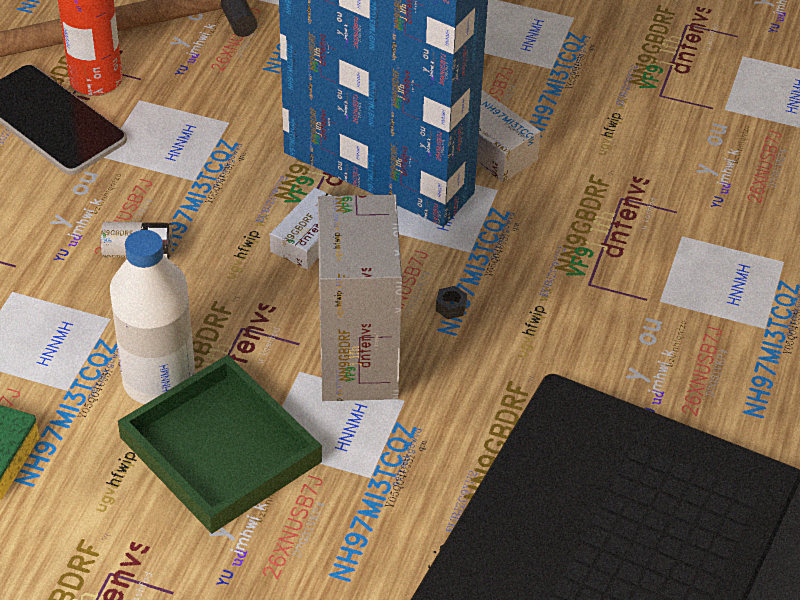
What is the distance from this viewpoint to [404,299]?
169.0cm

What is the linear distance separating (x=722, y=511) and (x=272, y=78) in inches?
26.27

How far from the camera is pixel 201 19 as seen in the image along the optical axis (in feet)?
6.403

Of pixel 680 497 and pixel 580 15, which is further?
pixel 580 15

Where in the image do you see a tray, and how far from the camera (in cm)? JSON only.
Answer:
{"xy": [220, 443], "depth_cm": 157.1}

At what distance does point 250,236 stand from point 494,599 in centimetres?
45.6

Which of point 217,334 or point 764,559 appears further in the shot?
point 217,334

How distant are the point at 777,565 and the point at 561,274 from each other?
0.378 metres

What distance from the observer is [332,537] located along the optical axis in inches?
59.54

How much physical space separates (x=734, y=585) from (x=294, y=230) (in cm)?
51.8

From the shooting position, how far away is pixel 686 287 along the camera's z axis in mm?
1707

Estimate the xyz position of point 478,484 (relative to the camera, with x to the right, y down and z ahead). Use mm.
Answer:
(65, 153, 1551)

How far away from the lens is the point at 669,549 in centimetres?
149.5

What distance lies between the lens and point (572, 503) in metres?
1.525

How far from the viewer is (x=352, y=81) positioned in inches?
66.65

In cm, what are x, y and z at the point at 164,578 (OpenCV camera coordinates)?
(-18.6, 22.0, 148.2)

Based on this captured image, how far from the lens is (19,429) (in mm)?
1543

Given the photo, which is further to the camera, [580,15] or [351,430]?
[580,15]
